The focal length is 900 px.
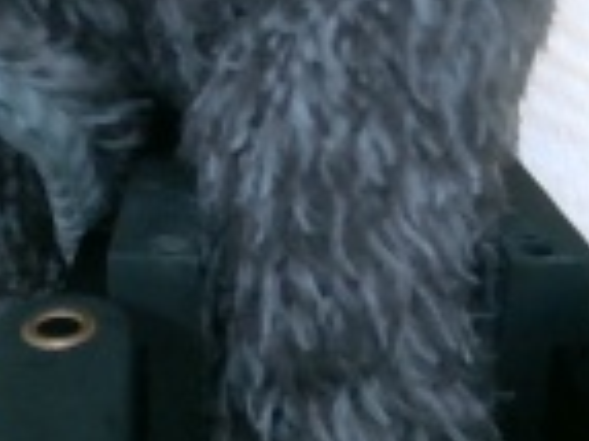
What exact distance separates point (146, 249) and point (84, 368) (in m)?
0.012

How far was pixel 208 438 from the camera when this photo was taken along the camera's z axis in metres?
0.080

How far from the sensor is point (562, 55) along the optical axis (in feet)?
0.604

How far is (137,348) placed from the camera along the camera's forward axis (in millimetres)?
74

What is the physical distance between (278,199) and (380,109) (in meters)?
0.012

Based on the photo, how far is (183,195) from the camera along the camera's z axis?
3.37 inches

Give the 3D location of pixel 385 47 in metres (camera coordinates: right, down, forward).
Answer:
(0.008, -0.015, 0.077)

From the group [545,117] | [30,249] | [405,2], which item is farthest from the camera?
[545,117]

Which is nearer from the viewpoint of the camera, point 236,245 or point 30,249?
point 236,245

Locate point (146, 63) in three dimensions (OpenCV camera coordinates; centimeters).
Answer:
(-1.6, -1.7, 9.3)

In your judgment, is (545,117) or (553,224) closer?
(553,224)

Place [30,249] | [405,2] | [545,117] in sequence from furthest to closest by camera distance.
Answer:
[545,117], [30,249], [405,2]

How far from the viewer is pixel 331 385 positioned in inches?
2.97

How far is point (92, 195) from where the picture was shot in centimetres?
9.4

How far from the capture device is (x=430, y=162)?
0.253 feet

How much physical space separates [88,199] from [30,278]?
0.013 metres

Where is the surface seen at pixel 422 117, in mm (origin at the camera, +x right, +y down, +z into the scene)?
(11, -9, 77)

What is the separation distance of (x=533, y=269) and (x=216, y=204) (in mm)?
28

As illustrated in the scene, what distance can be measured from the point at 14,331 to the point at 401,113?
37 mm

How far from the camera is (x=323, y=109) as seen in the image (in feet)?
0.251

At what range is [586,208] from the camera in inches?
6.93

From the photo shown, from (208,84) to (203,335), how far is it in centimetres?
2.3
